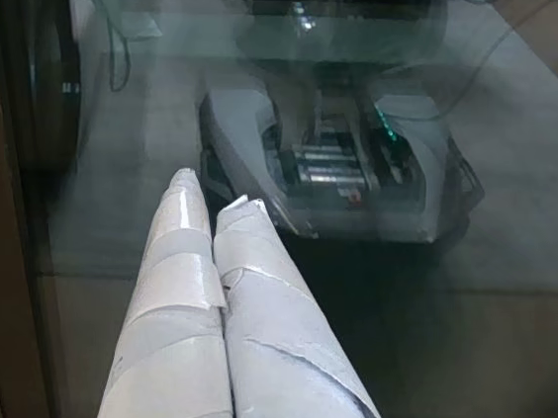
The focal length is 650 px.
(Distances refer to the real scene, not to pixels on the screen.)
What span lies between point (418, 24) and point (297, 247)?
10.72 inches

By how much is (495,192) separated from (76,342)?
536mm

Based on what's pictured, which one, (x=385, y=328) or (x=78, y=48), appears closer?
(x=78, y=48)

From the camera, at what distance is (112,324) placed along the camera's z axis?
80.5cm

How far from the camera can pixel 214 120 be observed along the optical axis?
65.9 cm

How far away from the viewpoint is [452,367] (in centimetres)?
92.8

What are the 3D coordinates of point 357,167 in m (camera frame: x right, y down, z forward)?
(0.080, -0.041, 0.717)

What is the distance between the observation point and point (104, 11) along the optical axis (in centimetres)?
57.8

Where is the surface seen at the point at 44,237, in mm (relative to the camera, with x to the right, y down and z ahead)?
(-267, 33, 703)

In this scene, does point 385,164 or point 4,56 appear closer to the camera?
point 4,56

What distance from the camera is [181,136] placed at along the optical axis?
664mm

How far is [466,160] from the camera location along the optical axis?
72.7 centimetres

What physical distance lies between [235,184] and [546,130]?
12.43 inches

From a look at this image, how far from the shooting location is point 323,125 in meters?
0.68

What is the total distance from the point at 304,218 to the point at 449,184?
0.516ft

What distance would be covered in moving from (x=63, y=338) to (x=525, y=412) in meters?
0.69

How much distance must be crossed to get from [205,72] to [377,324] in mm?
416

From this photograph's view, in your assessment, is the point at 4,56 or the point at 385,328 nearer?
the point at 4,56

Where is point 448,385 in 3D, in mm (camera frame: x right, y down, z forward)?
(238, 256, 952)

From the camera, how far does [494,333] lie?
893 millimetres

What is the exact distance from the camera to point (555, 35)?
659 millimetres
